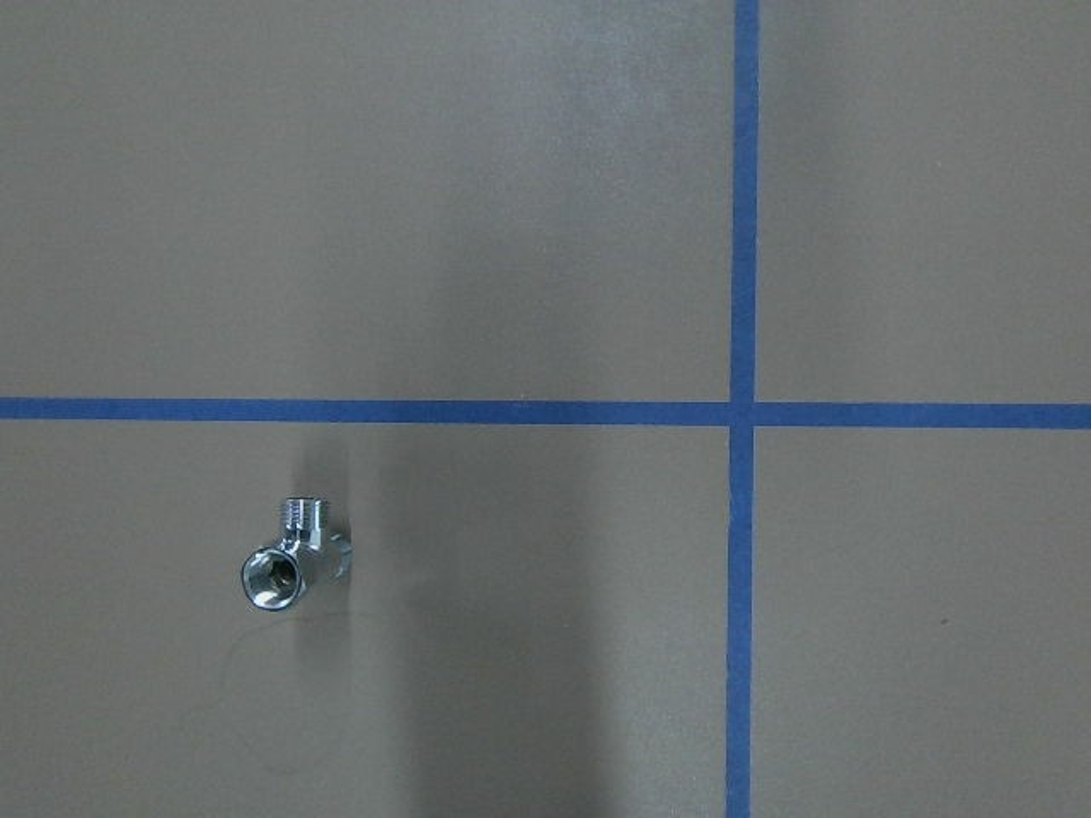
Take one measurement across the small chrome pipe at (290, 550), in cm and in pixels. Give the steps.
Actual size ≈ 3.9 cm
Edge pixels: (242, 578), (328, 530)
Apparent size = sqrt((328 - 242)^2 + (578 - 530)^2) = 98 px
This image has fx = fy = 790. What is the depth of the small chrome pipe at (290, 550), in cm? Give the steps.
Distance = focal length * actual size / apparent size = 790 * 3.9 / 98 = 31.4 cm
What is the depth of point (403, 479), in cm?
35.1
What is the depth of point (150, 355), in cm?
36.4
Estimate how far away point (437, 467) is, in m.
0.350
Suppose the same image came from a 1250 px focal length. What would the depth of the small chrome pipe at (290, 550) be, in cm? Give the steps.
Distance = focal length * actual size / apparent size = 1250 * 3.9 / 98 = 49.7 cm
